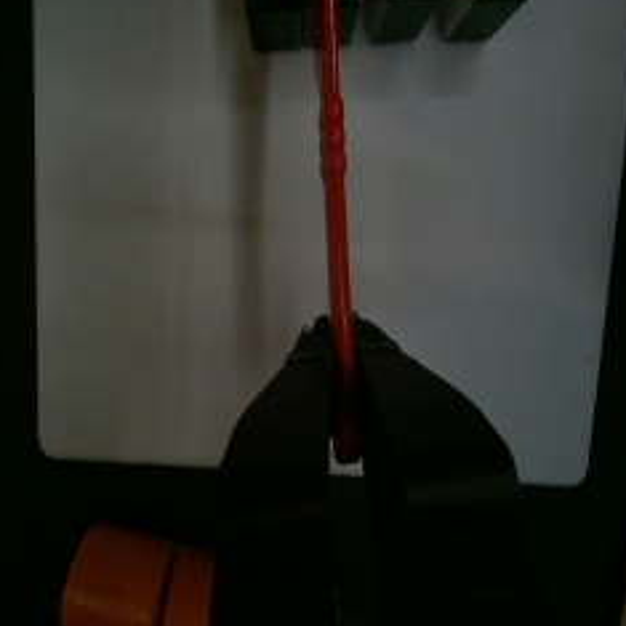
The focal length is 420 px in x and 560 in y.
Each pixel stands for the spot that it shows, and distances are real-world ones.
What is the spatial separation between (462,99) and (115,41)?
15.7cm

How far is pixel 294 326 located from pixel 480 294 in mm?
92

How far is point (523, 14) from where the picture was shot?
0.620 ft

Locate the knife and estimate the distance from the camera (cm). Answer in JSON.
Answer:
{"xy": [328, 126], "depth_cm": 10.9}

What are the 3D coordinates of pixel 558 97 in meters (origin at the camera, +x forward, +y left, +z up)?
(0.194, -0.118, 0.078)

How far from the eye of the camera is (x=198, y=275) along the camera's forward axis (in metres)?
0.195

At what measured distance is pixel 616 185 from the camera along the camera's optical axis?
0.656 ft

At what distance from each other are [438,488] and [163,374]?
0.517 ft

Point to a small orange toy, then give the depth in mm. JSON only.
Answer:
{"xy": [129, 584], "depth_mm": 180}

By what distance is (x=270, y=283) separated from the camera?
197 millimetres

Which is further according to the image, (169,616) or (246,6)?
(169,616)

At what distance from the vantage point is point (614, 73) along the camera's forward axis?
0.194 m

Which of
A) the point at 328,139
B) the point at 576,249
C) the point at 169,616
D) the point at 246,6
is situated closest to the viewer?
the point at 328,139

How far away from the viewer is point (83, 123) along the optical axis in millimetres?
185

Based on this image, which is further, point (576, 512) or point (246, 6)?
point (576, 512)

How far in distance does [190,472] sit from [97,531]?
43 millimetres

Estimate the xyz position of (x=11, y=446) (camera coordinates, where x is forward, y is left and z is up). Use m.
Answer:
(0.200, 0.143, -0.047)

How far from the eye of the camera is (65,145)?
18.6cm

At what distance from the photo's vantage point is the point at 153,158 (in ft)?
0.617
